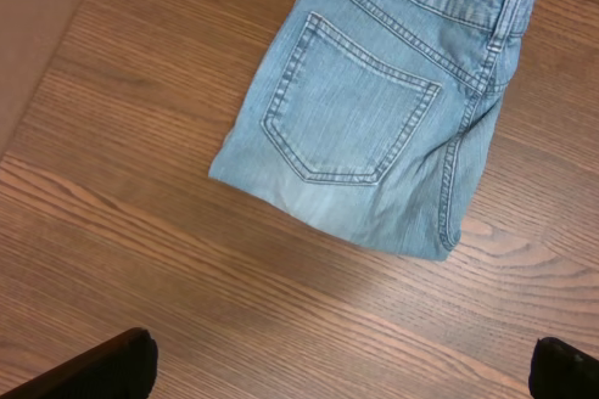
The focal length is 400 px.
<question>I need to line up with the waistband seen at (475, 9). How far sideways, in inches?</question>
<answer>Roughly 4.3 inches to the right.</answer>
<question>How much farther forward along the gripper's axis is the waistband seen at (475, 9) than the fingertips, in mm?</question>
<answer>Approx. 301 millimetres.</answer>
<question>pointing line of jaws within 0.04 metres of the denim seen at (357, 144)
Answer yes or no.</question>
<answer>Yes.</answer>
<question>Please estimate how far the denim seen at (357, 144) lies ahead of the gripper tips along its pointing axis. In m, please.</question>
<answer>About 0.264 metres along the axis.</answer>
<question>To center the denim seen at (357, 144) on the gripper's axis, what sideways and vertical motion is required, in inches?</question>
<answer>It's 0.4 inches to the right and 1.0 inches down.</answer>
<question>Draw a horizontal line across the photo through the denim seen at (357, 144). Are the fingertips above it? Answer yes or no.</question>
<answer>No.</answer>
